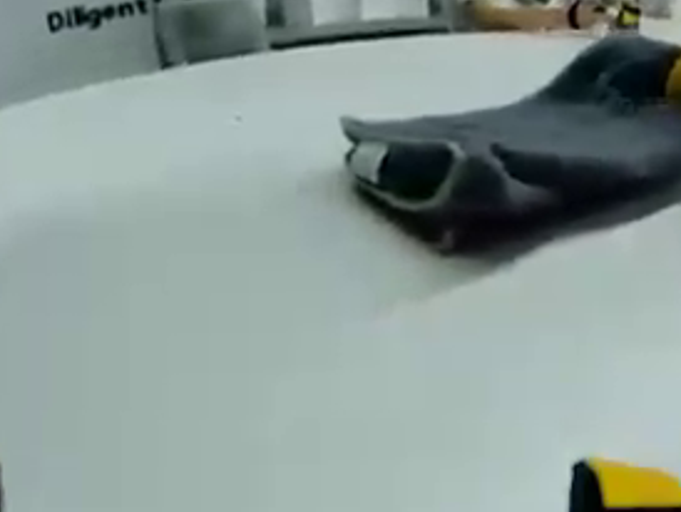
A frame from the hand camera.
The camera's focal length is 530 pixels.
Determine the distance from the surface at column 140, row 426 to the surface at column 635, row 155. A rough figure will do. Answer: about 35cm
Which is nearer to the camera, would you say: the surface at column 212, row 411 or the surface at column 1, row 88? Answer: the surface at column 212, row 411
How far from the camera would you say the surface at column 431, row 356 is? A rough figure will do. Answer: about 21cm
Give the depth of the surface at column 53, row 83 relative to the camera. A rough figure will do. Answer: about 222cm
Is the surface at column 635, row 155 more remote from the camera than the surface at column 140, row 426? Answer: yes
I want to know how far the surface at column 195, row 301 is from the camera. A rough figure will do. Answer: about 25cm
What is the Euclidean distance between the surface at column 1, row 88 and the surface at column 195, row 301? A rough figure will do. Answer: about 256cm
